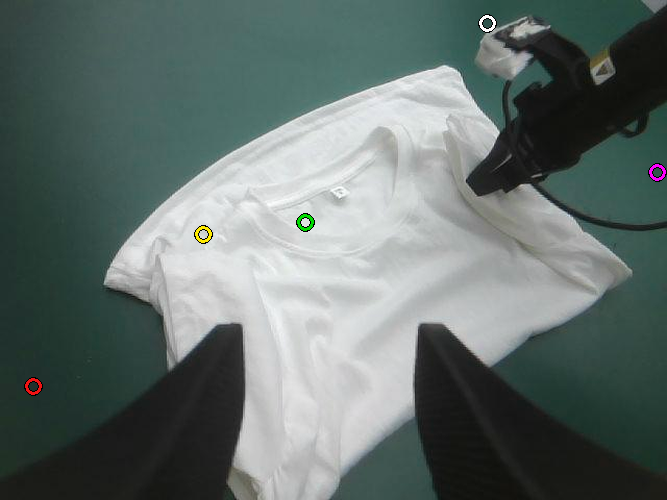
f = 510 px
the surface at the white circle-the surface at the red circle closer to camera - The surface at the red circle
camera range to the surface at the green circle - 49.1 cm
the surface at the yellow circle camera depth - 46.6 cm
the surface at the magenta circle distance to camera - 59.0 cm
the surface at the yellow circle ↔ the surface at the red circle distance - 17.5 cm
